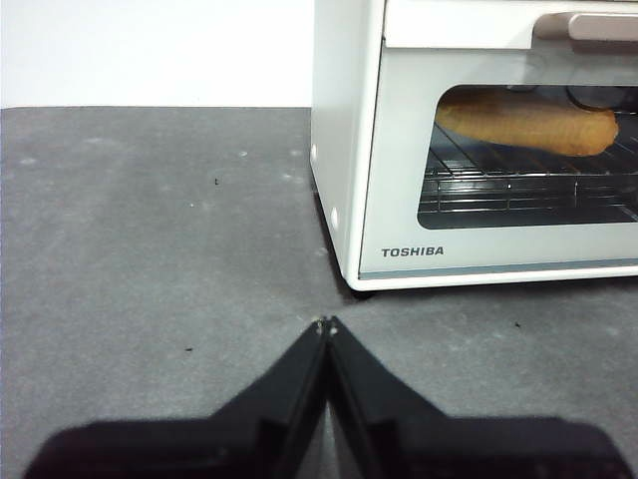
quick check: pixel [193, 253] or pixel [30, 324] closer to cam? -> Pixel [30, 324].
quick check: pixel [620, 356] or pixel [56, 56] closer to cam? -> Pixel [620, 356].
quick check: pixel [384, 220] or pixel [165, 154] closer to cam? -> Pixel [384, 220].
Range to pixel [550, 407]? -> ~0.257 metres.
